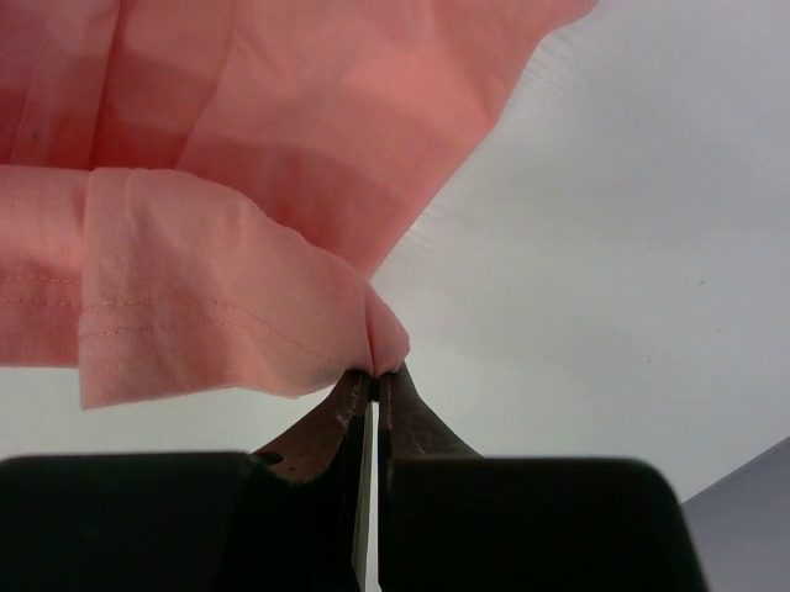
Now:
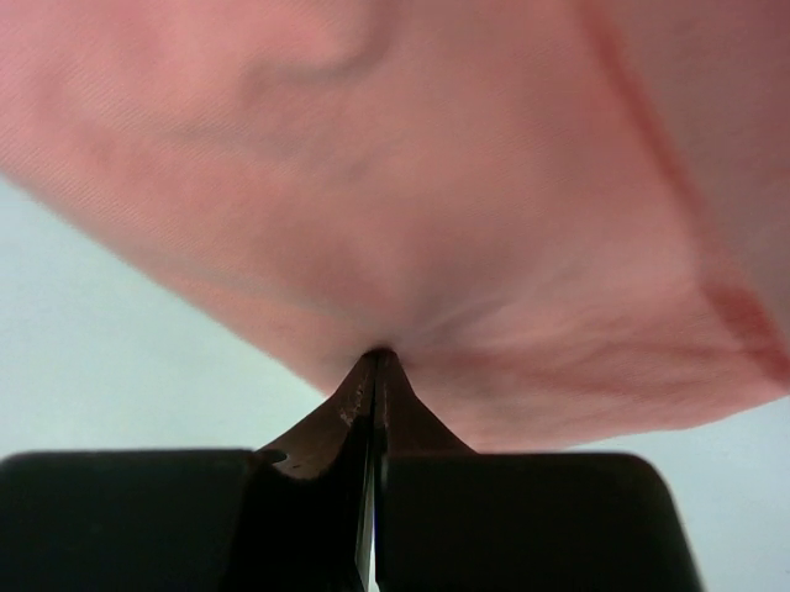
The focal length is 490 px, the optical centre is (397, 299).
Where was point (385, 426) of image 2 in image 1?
on the gripper
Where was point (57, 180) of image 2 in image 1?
out of view
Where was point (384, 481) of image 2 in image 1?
on the gripper
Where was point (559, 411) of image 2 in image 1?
hidden
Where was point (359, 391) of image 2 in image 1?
on the gripper
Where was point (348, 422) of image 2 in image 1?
on the gripper
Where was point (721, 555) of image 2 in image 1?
hidden
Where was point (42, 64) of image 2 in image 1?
out of view
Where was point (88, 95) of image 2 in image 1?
out of view
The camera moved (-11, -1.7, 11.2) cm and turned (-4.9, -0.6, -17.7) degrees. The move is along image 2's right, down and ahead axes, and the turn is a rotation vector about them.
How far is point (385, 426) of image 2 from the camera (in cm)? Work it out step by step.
Same point in image 1: it moves with the camera, so can't triangulate
Depth by eye: about 8.9 cm
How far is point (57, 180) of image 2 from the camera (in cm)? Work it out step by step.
Same point in image 1: out of view, so can't triangulate
Depth by eye: about 12.3 cm
